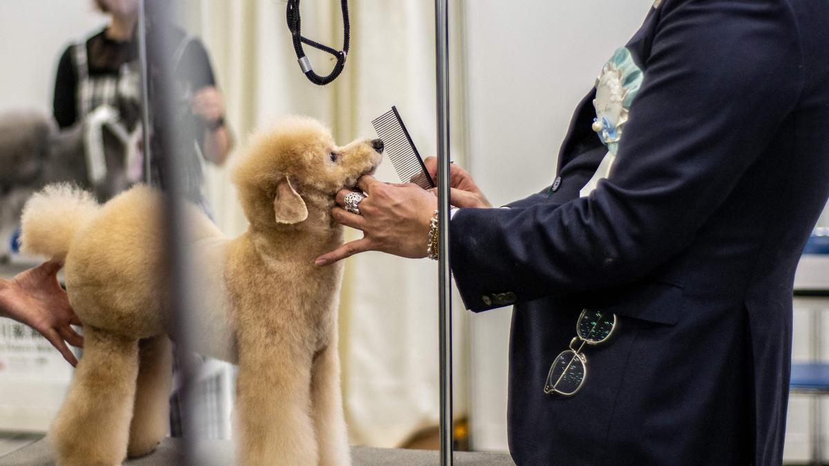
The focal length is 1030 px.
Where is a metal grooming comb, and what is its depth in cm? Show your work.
Location: (401, 149)
Opposite edges: (382, 114), (423, 188)
Size in the image = sqrt((423 - 382)**2 + (188 - 114)**2) = 85 px
Real size ~ 10.0 cm
Distance = focal length * real size / size in the image = 1030 * 10.0 / 85 = 121.2 cm
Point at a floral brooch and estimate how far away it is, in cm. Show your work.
Location: (613, 108)
Opposite edges: (587, 195), (626, 49)
Size in the image = sqrt((626 - 587)**2 + (195 - 49)**2) = 151 px
Real size ~ 17.0 cm
Distance = focal length * real size / size in the image = 1030 * 17.0 / 151 = 116.0 cm
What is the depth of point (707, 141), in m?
1.01
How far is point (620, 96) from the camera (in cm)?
113.9
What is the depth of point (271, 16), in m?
1.19
